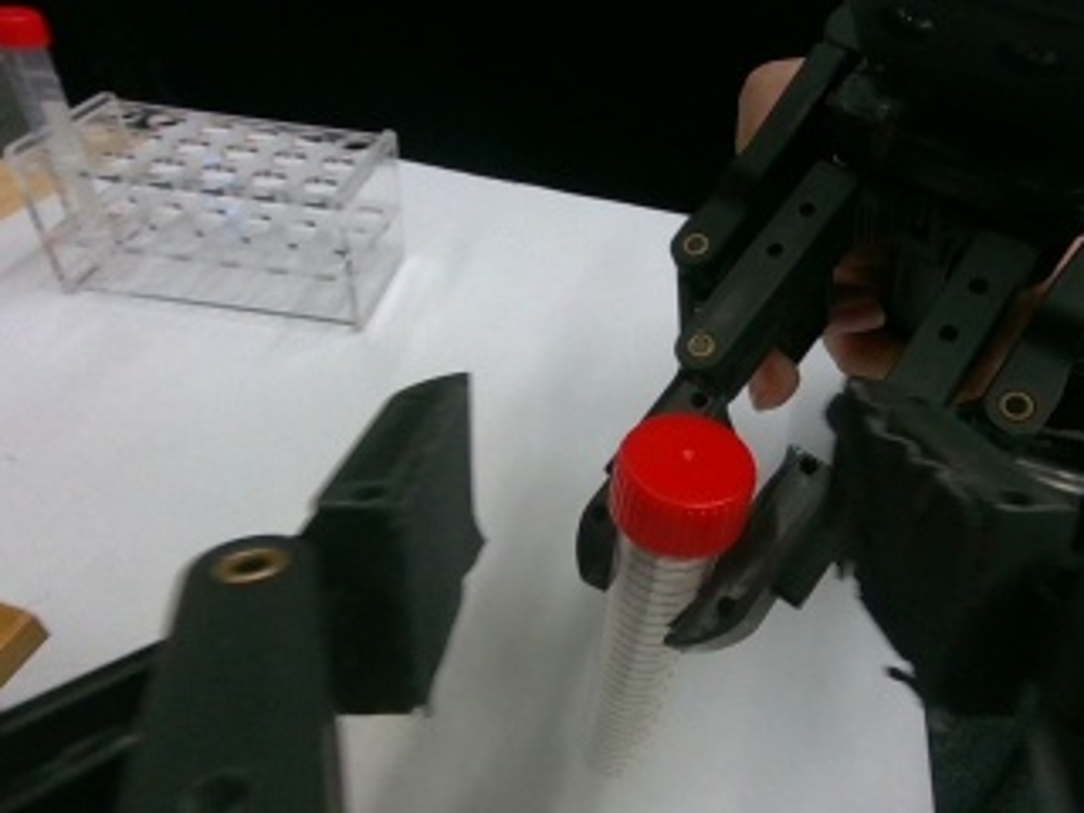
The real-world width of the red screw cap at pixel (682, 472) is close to 0.02 m.
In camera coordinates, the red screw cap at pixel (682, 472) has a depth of 0.11 m.
